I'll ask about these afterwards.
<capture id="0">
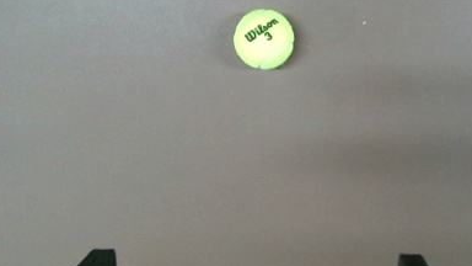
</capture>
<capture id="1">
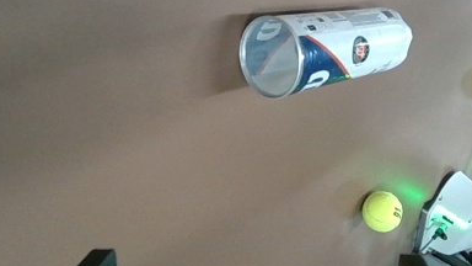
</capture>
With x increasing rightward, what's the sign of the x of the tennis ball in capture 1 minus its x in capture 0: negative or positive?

positive

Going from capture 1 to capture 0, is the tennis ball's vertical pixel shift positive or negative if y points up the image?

positive

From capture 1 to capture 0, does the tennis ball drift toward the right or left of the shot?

left

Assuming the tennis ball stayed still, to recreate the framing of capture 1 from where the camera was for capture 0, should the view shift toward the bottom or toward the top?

toward the top

